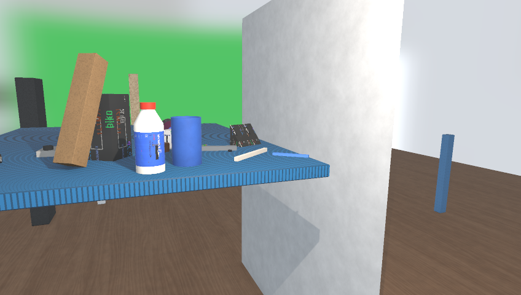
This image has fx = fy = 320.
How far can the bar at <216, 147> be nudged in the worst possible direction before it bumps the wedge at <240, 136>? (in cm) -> 3.8
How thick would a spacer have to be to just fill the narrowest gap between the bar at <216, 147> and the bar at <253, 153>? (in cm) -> 7.0
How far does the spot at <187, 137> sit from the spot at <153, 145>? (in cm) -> 8.2
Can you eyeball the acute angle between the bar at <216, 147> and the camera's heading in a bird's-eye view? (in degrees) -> 80
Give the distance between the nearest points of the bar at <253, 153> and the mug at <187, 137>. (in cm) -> 7.6
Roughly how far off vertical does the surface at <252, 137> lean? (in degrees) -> 39
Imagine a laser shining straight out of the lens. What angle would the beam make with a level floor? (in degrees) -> 10
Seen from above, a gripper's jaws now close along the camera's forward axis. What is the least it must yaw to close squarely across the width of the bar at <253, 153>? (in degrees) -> 62
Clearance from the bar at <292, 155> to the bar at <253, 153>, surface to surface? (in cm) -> 3.5
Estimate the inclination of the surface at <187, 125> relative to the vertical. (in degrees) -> 0
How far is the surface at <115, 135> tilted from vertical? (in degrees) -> 0
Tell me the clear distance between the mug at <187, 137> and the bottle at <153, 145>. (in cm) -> 3.1
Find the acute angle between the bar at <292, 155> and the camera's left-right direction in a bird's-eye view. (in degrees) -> 17
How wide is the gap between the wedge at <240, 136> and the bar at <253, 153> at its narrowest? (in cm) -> 9.1
